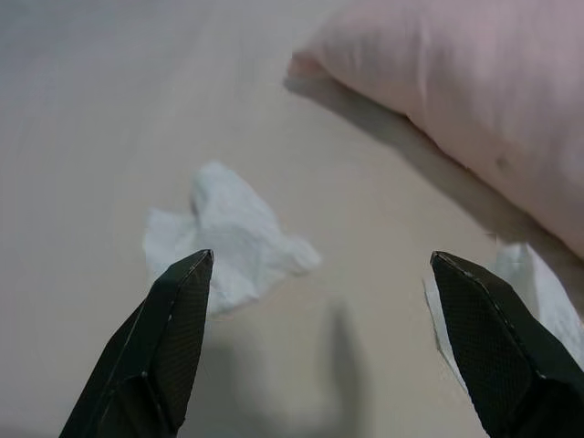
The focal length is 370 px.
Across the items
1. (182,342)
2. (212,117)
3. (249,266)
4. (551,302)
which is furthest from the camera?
(212,117)

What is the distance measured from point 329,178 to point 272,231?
0.060 metres

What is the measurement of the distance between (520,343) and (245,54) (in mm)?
349

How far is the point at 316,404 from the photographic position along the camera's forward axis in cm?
16.0

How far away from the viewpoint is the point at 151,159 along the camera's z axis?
0.261 metres

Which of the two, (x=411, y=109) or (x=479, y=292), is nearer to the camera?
(x=479, y=292)

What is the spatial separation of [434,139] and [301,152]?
0.087 m

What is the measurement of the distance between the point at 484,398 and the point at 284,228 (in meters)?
0.145

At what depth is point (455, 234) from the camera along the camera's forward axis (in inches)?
8.06

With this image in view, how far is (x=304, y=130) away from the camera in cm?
27.5

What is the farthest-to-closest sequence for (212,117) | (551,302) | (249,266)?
(212,117) → (249,266) → (551,302)

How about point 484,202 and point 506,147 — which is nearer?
point 506,147

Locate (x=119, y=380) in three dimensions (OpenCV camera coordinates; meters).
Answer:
(-0.029, 0.028, 0.064)

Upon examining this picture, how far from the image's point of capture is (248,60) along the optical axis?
1.139 feet

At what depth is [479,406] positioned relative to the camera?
0.267 ft

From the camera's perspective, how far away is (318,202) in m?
0.228

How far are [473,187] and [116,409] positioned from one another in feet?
0.732

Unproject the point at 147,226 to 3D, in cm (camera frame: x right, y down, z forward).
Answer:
(-8.5, 0.7, 22.0)

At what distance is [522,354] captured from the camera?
0.068 m

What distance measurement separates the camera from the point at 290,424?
156 millimetres

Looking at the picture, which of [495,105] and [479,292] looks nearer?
[479,292]

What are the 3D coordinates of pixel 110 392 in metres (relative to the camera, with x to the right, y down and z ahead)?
(-0.030, 0.030, 0.062)

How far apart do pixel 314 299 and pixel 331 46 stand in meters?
0.159
